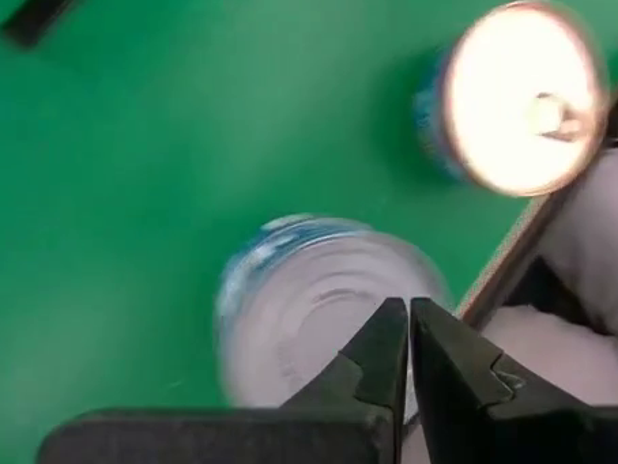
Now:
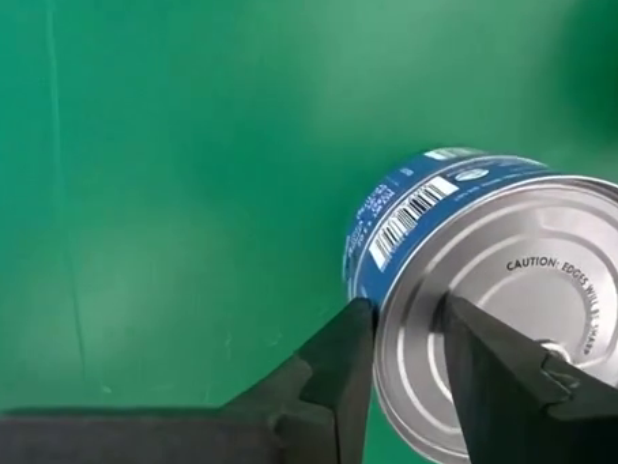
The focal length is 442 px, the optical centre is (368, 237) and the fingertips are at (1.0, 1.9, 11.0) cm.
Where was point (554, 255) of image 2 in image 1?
[348, 286]
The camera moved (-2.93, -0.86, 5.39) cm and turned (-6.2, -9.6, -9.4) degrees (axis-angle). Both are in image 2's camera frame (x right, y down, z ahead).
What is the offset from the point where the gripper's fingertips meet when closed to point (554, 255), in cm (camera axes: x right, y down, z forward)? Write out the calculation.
Match in image 1: (348, 286)
Lens distortion: small
Without the rotation = (348, 286) rotated by (6.2, 9.6, 9.4) degrees = (418, 240)
Parallax in x = 418 - 554 = -136 px
Pixels from centre = 418 - 368 = 50 px
Depth = (focal length * move right - pixels from centre * move ahead) / parallax = (442 * (-2.93) - 50 * 5.39) / (-136) = (-1295.06 - 269.5) / (-136) = -1564.56 / (-136) = 11.5 cm
Right of the camera = (x - centre x) * depth / focal length = (554 - 368) * 11.5 / 442 = 4.8 cm
Down from the camera = (y - centre y) * depth / focal length = (255 - 237) * 11.5 / 442 = 0.5 cm
From the fingertips = (right, down, depth) - fingertips = (4.8, 0.5, 11.5) - (1.0, 1.9, 11.0) = (3.8, -1.4, 0.5) cm
Between the fingers? maybe
